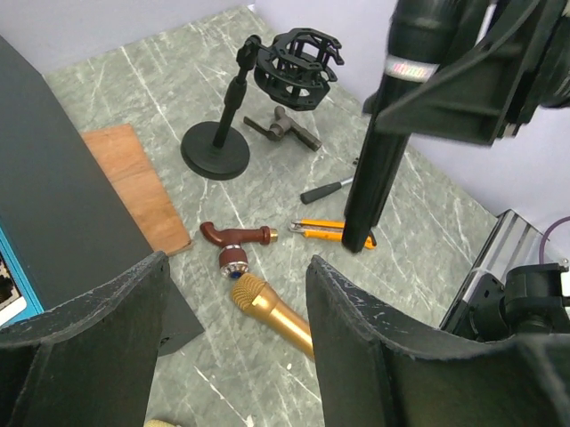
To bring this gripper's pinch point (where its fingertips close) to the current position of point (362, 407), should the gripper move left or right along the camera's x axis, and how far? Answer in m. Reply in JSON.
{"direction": "right", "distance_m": 0.033}

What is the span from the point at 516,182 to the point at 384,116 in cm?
60.1

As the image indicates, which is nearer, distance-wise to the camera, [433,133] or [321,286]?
[321,286]

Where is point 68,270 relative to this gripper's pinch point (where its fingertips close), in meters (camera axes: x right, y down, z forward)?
(-0.104, 0.014, 0.058)

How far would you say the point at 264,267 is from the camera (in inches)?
21.24

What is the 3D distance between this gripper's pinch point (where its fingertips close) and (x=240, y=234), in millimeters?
385

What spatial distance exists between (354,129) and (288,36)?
36.1 cm

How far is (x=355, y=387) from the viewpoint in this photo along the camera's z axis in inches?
3.09

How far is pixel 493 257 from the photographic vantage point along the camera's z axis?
0.699 metres

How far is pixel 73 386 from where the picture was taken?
6.6 centimetres

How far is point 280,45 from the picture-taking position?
414 mm

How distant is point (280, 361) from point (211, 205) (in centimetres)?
23.6

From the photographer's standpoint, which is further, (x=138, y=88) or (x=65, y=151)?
(x=138, y=88)

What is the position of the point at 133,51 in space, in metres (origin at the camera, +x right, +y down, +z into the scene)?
(-0.271, -0.290, 0.663)

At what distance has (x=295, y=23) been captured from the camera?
850 mm

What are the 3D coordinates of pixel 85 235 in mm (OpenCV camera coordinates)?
(-147, 16, 271)

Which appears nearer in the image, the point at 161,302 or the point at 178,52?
the point at 161,302

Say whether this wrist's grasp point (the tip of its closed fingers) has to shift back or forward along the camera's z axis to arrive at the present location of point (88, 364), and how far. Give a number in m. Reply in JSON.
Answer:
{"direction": "back", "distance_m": 0.076}

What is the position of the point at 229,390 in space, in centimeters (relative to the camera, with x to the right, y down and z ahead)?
(-6.5, 20.7, 44.2)

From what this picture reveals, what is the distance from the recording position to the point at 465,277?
26.14 inches

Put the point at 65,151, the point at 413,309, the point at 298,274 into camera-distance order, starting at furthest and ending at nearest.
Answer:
the point at 413,309
the point at 298,274
the point at 65,151

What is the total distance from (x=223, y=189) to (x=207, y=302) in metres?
0.178

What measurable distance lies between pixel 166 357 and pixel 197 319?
5.9 centimetres

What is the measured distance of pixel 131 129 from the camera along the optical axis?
562 millimetres

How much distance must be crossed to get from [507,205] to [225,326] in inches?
24.47

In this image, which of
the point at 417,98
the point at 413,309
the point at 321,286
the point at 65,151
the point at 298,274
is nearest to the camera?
the point at 321,286

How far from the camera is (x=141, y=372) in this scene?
0.354 ft
